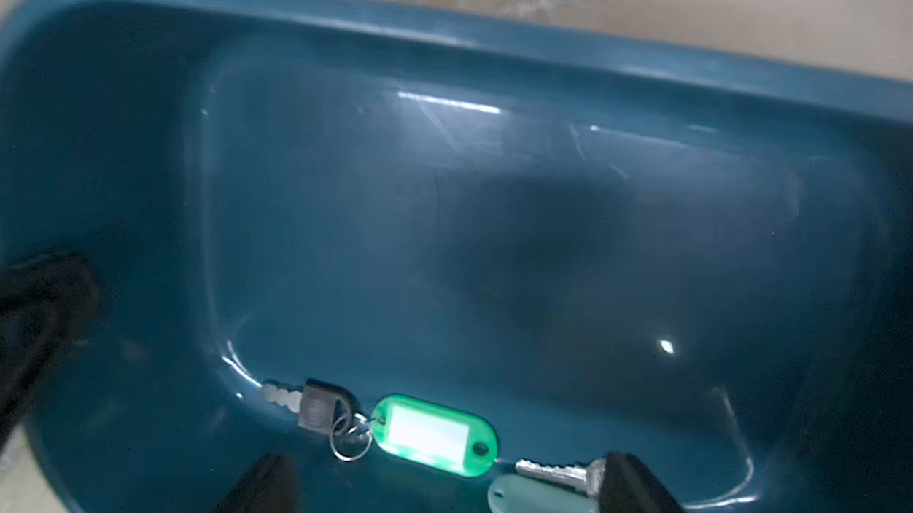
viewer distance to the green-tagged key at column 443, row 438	18.1 cm
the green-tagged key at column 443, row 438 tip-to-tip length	4.9 cm
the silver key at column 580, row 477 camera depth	17.7 cm
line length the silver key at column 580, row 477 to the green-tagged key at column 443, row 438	5.1 cm
